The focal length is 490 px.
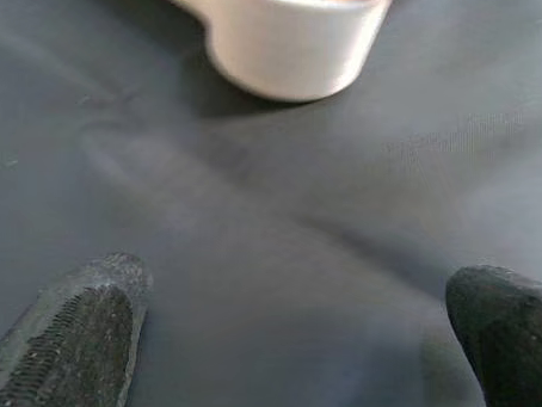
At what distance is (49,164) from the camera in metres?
0.135

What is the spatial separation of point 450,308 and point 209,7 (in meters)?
0.120

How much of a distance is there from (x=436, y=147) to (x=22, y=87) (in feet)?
0.443

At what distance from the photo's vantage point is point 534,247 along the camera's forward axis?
5.37 inches

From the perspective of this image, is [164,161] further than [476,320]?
Yes

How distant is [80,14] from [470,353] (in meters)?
0.173

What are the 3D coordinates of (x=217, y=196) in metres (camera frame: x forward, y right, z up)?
(0.136, -0.015, 0.002)

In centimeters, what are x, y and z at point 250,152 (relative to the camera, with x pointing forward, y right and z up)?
(14.9, -0.6, 1.6)

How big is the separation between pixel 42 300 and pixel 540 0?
25.6 centimetres

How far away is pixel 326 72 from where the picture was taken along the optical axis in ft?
0.506

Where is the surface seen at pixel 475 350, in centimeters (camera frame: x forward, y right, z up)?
(8.8, 3.7, -2.7)

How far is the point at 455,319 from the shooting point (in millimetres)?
93

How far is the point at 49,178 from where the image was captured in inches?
5.20

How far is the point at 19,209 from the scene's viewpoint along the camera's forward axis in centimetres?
12.4

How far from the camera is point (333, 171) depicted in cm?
14.7

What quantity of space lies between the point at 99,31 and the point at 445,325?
151 mm

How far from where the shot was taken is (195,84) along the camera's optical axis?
0.165 m

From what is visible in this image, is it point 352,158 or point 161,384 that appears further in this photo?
point 352,158

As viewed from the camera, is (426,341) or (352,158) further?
(352,158)

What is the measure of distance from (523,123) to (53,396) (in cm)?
17.1

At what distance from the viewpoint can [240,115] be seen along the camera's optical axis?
0.521ft
